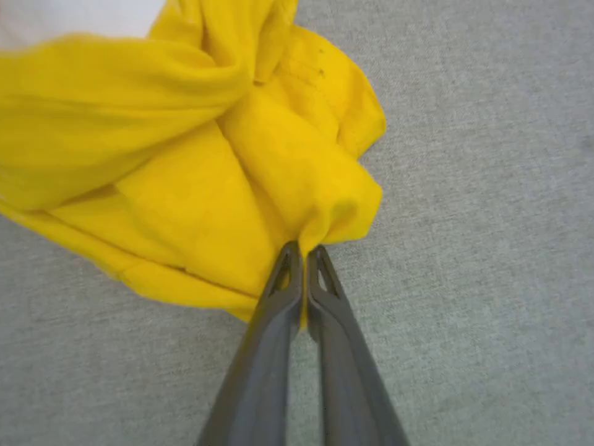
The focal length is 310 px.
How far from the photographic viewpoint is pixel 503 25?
162mm

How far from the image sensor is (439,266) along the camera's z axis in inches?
4.94

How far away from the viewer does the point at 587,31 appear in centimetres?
16.6

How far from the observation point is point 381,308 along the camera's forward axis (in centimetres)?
11.9

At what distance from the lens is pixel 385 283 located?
122mm

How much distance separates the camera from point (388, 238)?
124 millimetres

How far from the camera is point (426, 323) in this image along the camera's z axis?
12.1 cm

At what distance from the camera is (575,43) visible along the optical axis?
0.534ft
